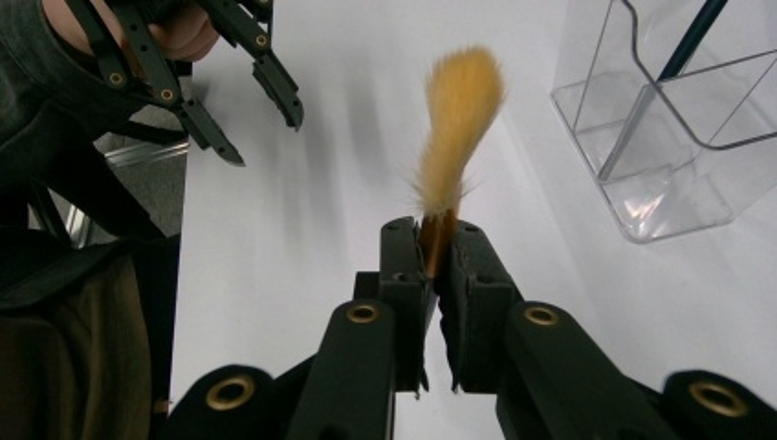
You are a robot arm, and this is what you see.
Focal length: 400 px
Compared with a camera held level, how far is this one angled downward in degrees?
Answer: 61
